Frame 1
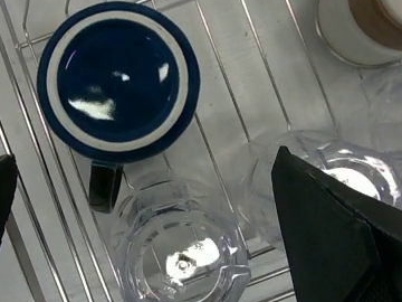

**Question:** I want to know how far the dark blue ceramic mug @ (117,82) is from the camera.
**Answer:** about 21.0 cm

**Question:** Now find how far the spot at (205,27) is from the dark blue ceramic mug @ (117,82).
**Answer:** about 13.5 cm

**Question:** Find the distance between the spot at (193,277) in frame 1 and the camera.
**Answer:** about 21.6 cm

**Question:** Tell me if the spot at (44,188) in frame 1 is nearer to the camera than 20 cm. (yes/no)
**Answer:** no

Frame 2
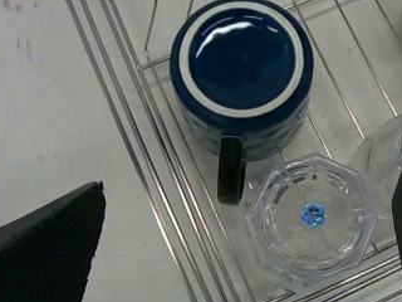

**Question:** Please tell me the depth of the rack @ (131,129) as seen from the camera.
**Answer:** about 39.3 cm

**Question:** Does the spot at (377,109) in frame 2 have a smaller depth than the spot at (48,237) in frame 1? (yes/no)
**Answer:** no

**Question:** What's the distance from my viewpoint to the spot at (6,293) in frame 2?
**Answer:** about 9.7 cm

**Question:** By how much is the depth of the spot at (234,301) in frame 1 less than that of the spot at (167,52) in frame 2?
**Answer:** 18.5 cm

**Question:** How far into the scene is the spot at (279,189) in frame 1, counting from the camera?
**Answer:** about 13.7 cm

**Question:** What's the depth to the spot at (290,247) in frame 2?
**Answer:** about 24.9 cm

